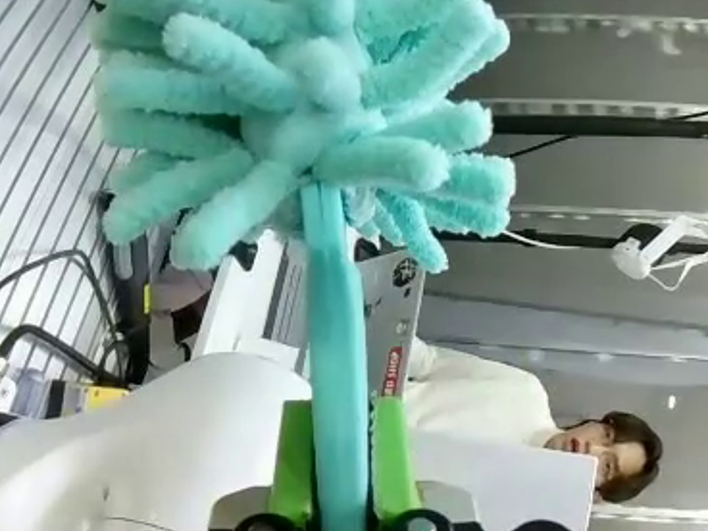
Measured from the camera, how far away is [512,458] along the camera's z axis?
580mm

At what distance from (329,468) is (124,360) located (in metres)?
0.755

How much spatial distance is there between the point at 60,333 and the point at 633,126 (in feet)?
2.026

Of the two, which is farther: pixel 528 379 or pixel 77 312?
pixel 528 379

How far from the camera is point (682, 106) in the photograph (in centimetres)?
301.4

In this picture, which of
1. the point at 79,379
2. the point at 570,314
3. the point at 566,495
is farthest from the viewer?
the point at 570,314

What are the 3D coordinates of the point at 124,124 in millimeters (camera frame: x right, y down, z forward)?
(-46, -29, 133)

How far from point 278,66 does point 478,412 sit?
164.6cm

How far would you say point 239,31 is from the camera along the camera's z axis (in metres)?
0.124

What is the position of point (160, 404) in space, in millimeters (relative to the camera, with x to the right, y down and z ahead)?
(-112, 82, 391)

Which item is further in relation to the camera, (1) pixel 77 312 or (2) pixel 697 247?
(2) pixel 697 247

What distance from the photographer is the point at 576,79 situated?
126.60 inches

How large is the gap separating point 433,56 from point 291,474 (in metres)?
0.085

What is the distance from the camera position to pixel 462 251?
2.985 metres

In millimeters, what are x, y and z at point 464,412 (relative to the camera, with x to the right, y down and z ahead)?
(277, 363, 1689)

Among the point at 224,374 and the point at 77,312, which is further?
the point at 77,312

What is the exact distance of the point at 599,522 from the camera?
7.571 ft

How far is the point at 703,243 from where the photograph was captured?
4.409 feet

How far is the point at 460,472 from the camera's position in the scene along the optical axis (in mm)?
602

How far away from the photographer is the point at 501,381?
1.746 m

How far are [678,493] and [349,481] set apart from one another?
8.539 ft

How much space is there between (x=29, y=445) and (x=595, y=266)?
273.0cm

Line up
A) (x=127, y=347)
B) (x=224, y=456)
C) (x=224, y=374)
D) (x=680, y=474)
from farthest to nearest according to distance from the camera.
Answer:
1. (x=680, y=474)
2. (x=127, y=347)
3. (x=224, y=374)
4. (x=224, y=456)
